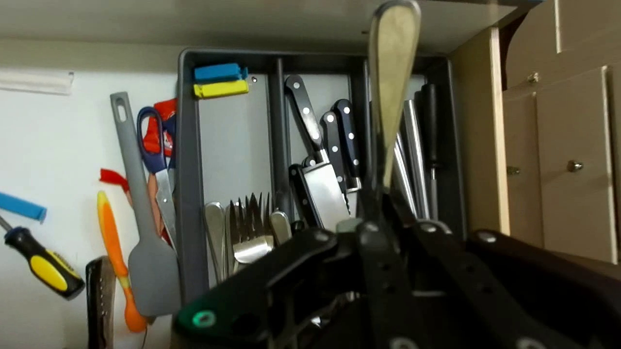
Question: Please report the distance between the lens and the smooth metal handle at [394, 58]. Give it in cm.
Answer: 15.1 cm

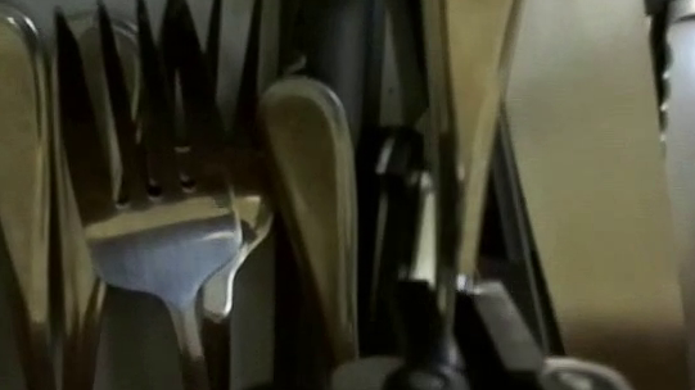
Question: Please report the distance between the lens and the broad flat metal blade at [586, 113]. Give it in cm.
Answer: 24.2 cm

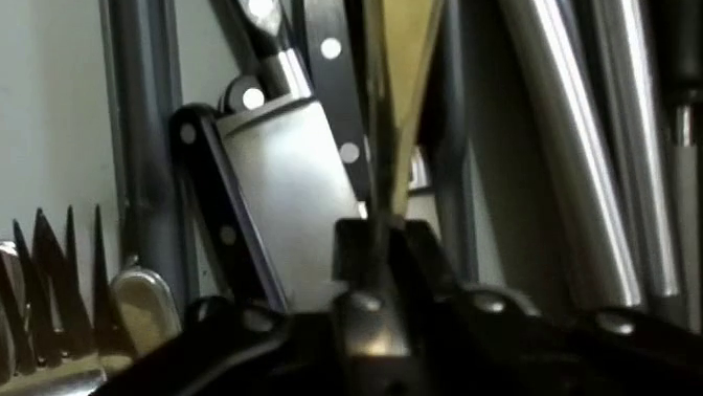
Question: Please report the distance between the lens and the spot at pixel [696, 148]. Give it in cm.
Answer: 31.3 cm

